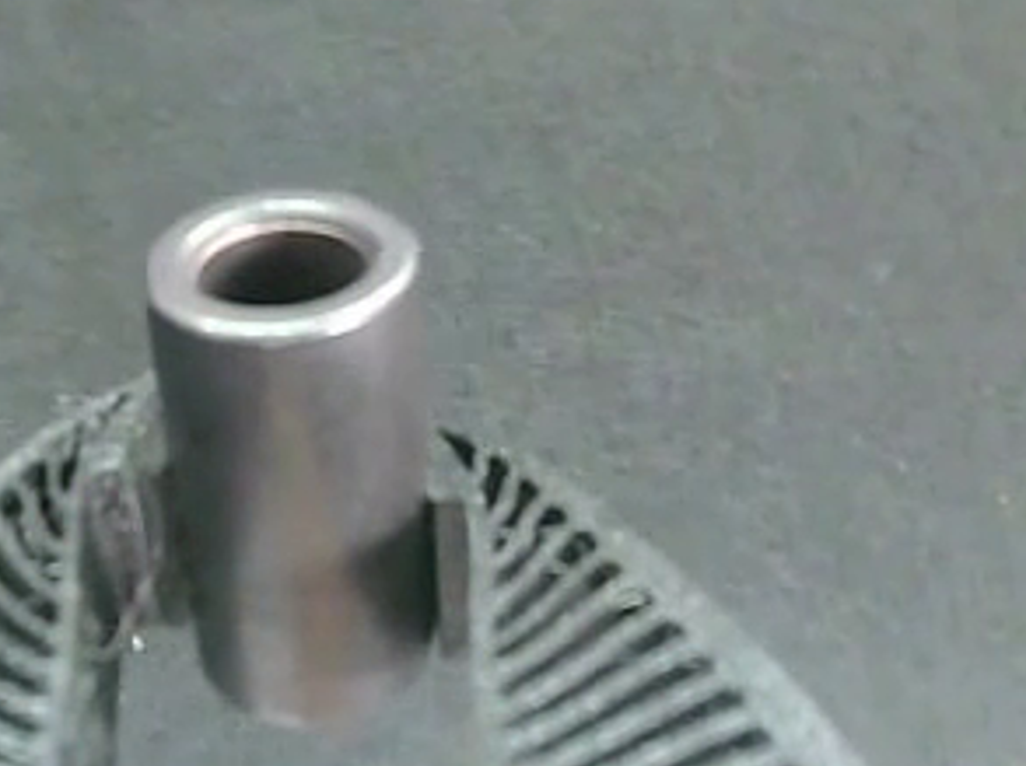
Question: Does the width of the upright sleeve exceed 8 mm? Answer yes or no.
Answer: Yes.

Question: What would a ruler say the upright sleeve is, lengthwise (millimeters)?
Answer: Somewhere around 42 mm.

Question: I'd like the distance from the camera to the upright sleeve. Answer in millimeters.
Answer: I'd say 111 mm.

